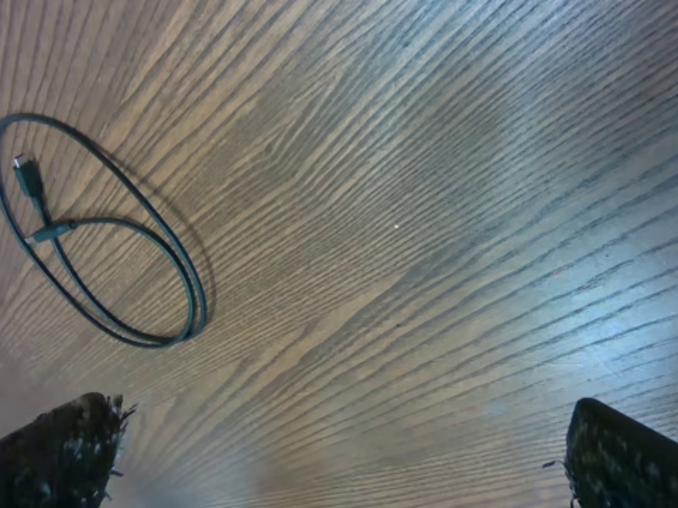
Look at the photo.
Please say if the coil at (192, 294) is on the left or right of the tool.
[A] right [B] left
[B]
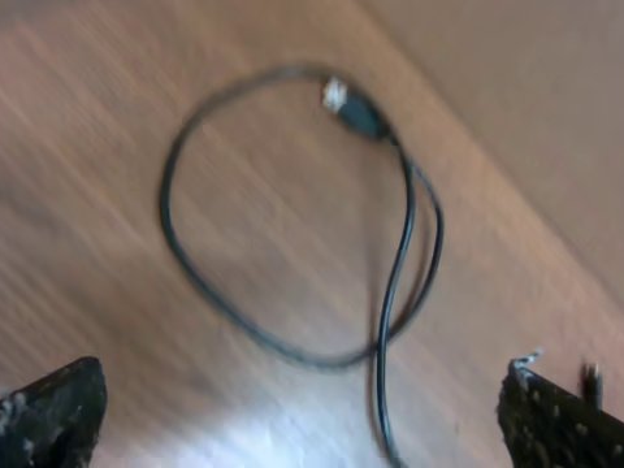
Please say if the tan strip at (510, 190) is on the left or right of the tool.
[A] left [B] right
[B]
